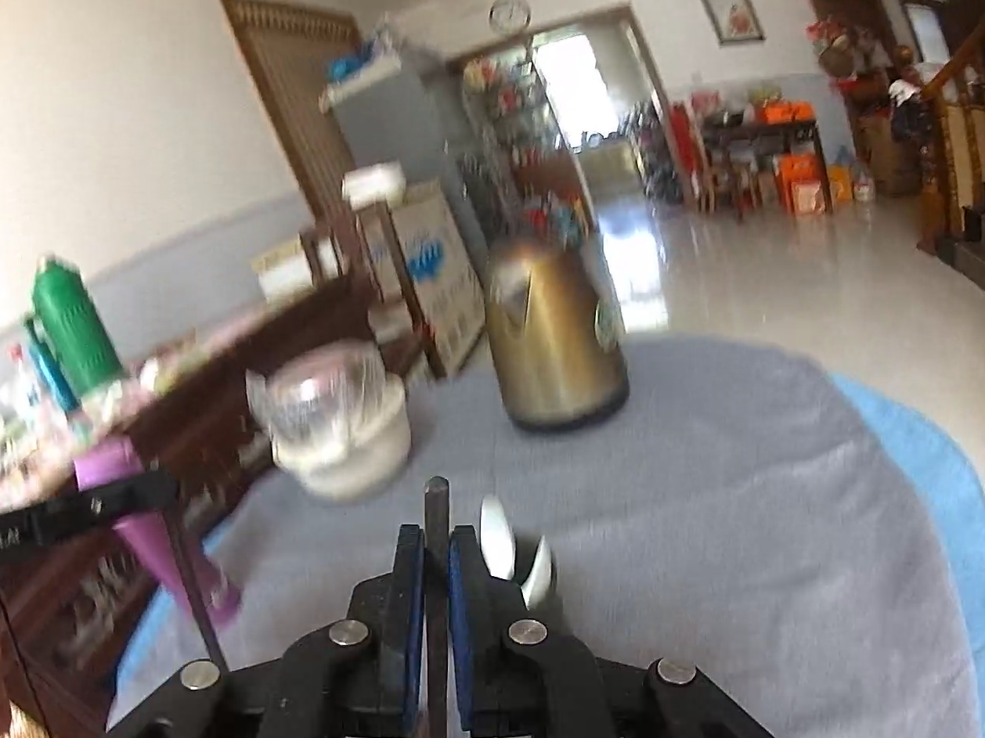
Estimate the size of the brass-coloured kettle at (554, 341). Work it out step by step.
Physical size: about 20.9 cm
Edge pixels: (535, 239), (571, 427)
Size in pixels = sqrt((571 - 535)^2 + (427 - 239)^2) = 191 px
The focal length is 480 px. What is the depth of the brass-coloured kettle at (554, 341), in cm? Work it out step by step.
Depth = focal length * physical size / size in pixels = 480 * 20.9 / 191 = 52.5 cm
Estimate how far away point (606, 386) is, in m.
0.515
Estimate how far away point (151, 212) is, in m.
1.578
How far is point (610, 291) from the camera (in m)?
2.612
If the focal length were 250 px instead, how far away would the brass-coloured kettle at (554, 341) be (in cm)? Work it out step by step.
Depth = focal length * physical size / size in pixels = 250 * 20.9 / 191 = 27.4 cm
